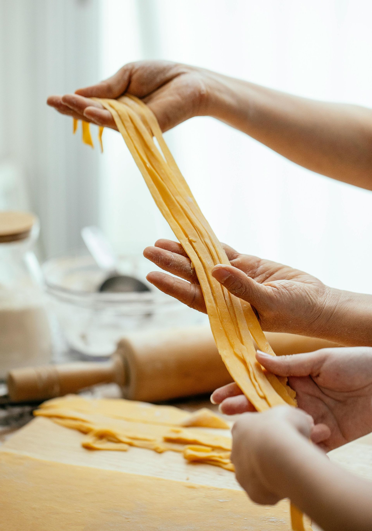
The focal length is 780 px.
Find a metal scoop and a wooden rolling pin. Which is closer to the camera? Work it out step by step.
Metal scoop: pixel (109, 264), depth ≈ 106.9 cm
Wooden rolling pin: pixel (147, 366), depth ≈ 87.8 cm
Comparison: 87.8 < 106.9
Closer: wooden rolling pin
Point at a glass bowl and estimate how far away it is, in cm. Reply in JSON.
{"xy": [106, 308], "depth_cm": 94.8}
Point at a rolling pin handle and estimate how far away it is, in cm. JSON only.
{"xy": [62, 379], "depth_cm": 88.5}
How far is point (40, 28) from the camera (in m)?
1.320
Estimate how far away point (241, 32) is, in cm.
111.1
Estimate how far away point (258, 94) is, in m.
0.879
